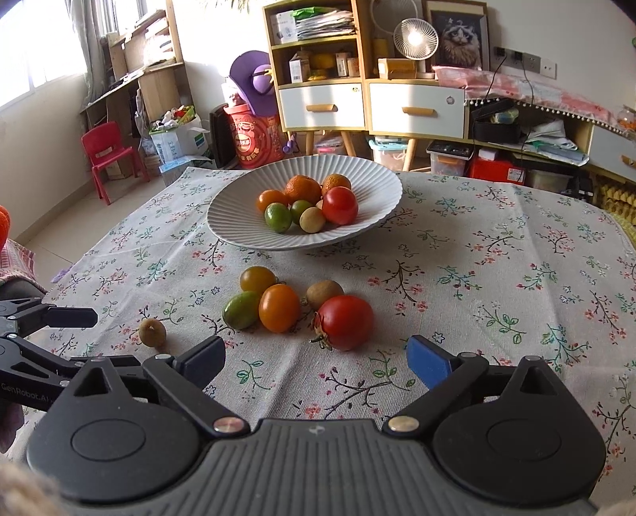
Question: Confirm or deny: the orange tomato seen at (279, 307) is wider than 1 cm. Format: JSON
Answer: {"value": true}

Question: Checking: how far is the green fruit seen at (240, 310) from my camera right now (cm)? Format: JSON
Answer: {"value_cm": 21.6}

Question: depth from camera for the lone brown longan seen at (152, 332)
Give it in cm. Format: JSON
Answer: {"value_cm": 21.2}

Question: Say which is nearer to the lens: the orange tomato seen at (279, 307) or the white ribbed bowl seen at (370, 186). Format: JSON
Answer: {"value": "orange tomato"}

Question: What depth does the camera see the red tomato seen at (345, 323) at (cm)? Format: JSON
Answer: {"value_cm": 18.3}

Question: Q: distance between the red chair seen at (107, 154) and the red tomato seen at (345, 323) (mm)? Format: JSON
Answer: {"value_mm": 2159}

